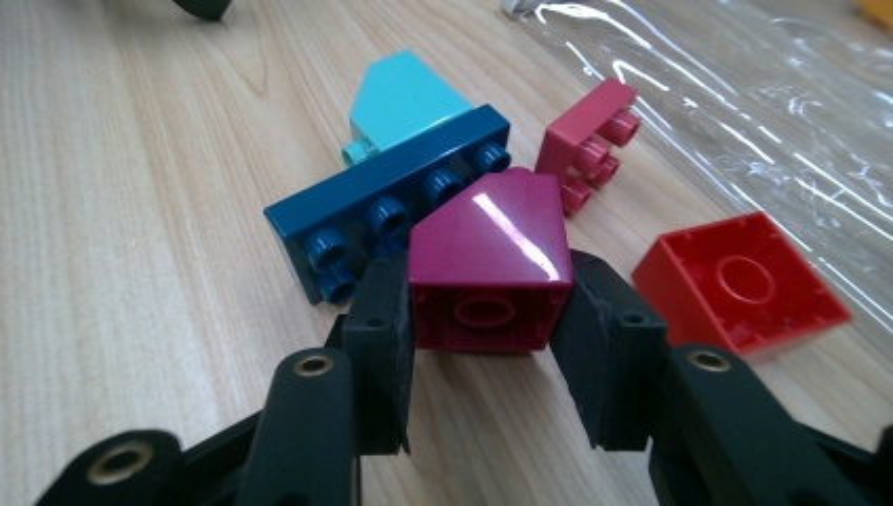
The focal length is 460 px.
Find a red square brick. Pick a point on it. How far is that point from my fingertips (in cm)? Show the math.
Where the fingertips would meet: at (481, 280), depth ≈ 11.2 cm
Red square brick: at (742, 279), depth ≈ 11.0 cm
Forward = object depth - fingertip depth = 11.0 - 11.2 = -0.2 cm
Right of the fingertips ≈ 6.3 cm
Down from the fingertips ≈ 0.0 cm
Distance = √(forward² + right² + down²) = √((-0.2)² + 6.3² + 0.0²) = 6.3 cm
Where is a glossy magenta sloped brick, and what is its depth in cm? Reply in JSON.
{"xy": [489, 262], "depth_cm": 7.9}
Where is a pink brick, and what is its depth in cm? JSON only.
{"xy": [588, 135], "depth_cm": 11.6}
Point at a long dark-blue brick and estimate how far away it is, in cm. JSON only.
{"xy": [390, 207], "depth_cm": 10.4}
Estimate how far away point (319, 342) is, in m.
0.115
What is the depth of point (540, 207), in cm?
8.5
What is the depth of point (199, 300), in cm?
12.0
